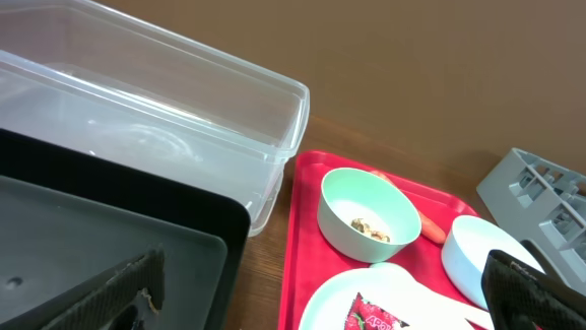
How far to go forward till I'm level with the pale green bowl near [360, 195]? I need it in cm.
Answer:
27.9 cm.
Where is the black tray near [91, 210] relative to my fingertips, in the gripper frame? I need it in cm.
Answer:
In the end effector's own frame, reaching the black tray near [91, 210] takes a move of 19.7 cm to the left, 9.5 cm down and 15.4 cm forward.
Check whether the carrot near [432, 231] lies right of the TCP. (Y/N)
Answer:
Y
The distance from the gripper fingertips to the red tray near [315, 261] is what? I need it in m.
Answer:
It measures 0.242 m.
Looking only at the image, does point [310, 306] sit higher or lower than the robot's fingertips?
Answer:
In the image, point [310, 306] appears lower than the robot's fingertips.
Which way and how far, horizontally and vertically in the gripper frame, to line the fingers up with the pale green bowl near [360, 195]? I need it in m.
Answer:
It's 0.043 m to the right and 0.163 m down.
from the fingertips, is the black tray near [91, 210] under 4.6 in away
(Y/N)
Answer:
N
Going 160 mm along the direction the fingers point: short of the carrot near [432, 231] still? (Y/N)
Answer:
Y
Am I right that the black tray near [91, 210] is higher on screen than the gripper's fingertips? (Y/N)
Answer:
Y.
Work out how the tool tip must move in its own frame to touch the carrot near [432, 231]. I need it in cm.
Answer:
In the end effector's own frame, reaching the carrot near [432, 231] takes a move of 13.6 cm to the right, 20.6 cm down and 26.2 cm forward.
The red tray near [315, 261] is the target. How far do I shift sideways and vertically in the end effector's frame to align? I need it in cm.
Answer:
To center the red tray near [315, 261] on the tool axis, the gripper moves 1.0 cm to the left and 17.0 cm down.
